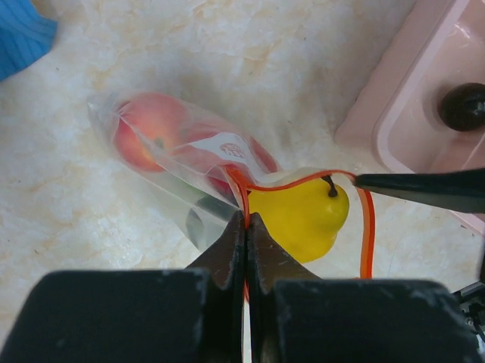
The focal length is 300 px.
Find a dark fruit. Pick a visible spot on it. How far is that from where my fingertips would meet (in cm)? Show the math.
Where the fingertips would meet: at (248, 220), depth ≈ 14.9 cm
Dark fruit: at (462, 107), depth ≈ 39.4 cm
Ahead = object depth - fingertip depth = 39.4 - 14.9 = 24.5 cm
Right of the fingertips ≈ 29.0 cm
Down from the fingertips ≈ -11.9 cm
Total distance = √(ahead² + right² + down²) = √(24.5² + 29.0² + (-11.9)²) = 39.8 cm
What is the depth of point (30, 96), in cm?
34.6
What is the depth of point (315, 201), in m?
0.198
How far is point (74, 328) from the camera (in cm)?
3.0
